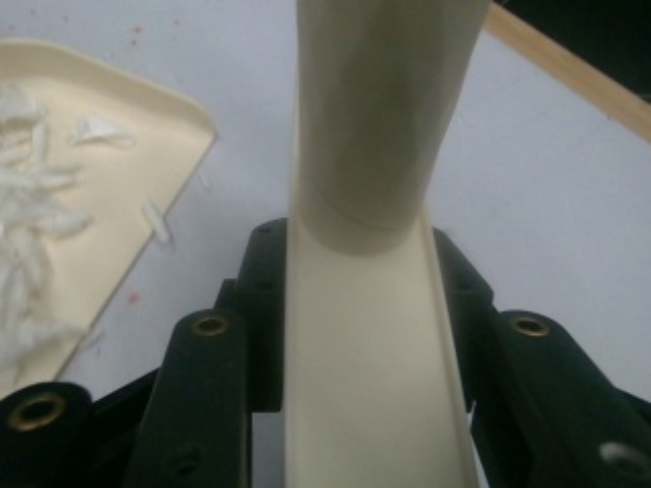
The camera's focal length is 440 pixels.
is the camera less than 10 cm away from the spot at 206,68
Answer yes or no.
No

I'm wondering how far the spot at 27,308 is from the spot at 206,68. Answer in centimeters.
15.3

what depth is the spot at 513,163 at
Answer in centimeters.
25.1

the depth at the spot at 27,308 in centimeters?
14.5

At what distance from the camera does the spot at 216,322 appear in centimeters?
7.3

